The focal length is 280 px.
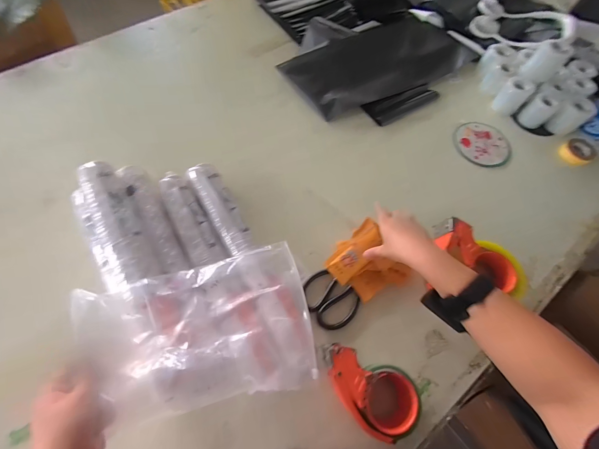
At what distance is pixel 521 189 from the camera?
0.631m

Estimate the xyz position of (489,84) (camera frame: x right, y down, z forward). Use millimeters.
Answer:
(513, -377, 768)

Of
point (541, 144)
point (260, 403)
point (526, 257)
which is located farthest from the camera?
point (541, 144)

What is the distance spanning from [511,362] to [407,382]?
15.0 centimetres

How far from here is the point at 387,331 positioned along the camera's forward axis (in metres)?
0.495

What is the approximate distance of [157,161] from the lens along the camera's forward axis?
2.043 ft

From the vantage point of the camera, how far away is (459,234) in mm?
523

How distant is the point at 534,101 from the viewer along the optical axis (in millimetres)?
722

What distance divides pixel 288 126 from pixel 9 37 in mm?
783

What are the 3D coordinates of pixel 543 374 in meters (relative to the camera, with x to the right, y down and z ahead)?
(0.263, 0.163, 0.301)

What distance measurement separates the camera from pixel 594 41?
83.4cm

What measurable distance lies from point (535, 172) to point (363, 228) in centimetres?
46.1

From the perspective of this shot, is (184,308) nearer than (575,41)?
Yes

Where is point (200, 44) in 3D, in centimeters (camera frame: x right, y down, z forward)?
(-28.5, -51.5, 80.2)

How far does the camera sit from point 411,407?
40.9 cm

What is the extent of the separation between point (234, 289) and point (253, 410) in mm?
193

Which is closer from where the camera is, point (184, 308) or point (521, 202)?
point (184, 308)

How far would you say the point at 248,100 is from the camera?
0.731 meters

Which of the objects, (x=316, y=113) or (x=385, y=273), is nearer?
(x=385, y=273)

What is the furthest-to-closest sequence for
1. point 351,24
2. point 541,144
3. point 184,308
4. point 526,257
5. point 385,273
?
point 351,24, point 541,144, point 526,257, point 385,273, point 184,308

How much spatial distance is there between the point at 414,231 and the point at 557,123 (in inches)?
23.94

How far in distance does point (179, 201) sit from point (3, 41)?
73.9cm

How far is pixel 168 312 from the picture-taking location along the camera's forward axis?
14.55 inches
